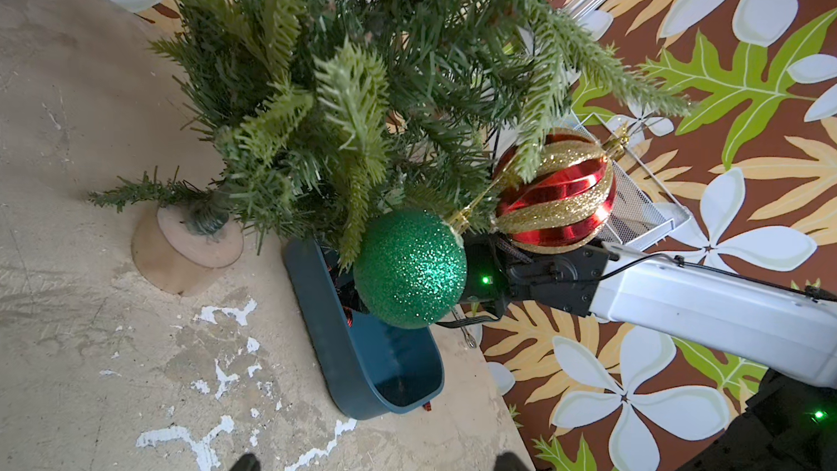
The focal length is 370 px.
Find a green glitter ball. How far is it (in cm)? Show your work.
Location: (409, 266)
Endpoints: (391, 325), (431, 213)
Span in the image = √((431 - 391)² + (325 - 213)²) = 119 px
Real span ≈ 5.3 cm
Distance from the camera = focal length · real span / span in the image = 370 · 5.3 / 119 = 16.5 cm
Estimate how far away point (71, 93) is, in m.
0.34
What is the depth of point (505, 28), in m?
0.16
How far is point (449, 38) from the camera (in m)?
0.17
